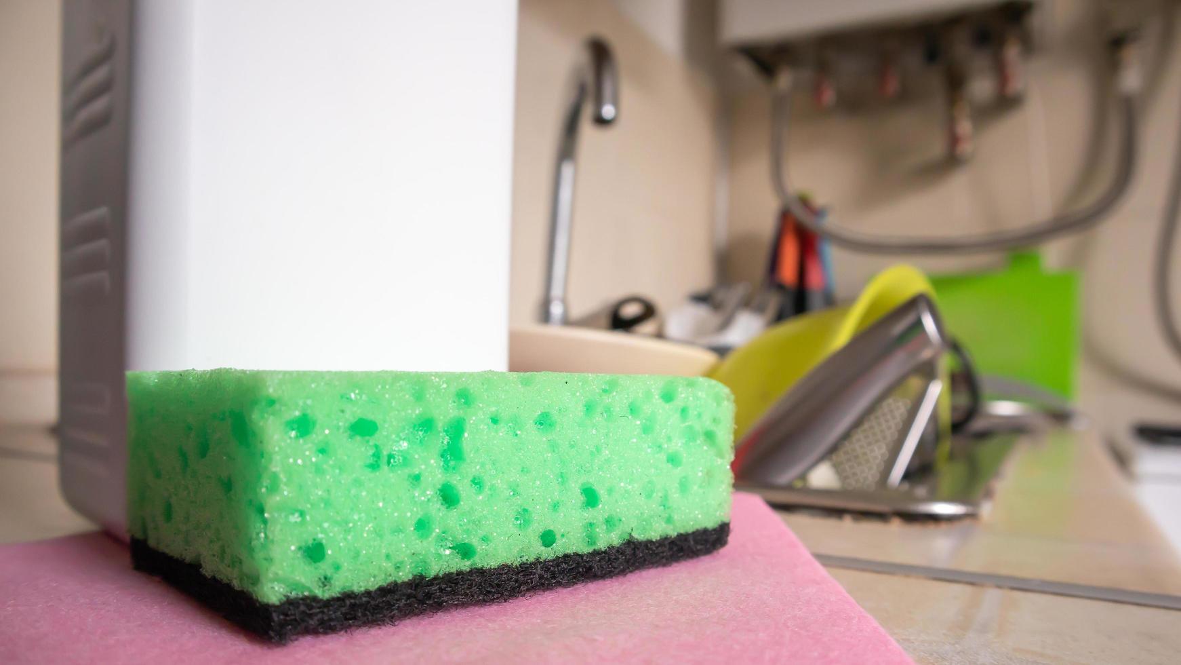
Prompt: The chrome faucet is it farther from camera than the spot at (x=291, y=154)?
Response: Yes

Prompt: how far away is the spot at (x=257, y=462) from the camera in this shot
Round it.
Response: Approximately 26 centimetres

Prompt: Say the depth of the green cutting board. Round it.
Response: Approximately 103 centimetres

